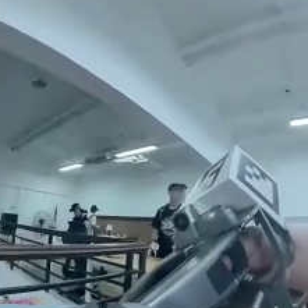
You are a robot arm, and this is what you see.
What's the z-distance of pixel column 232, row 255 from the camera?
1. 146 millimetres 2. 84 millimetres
1.
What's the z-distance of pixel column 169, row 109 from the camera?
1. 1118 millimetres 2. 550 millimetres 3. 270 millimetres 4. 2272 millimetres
4.
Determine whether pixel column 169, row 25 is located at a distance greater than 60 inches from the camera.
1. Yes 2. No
1.
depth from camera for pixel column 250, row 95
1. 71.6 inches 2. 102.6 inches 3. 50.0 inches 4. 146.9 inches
4.
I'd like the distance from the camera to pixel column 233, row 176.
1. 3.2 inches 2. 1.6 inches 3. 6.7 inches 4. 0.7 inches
3.
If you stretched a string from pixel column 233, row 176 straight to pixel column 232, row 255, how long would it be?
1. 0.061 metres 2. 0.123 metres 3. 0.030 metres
1.
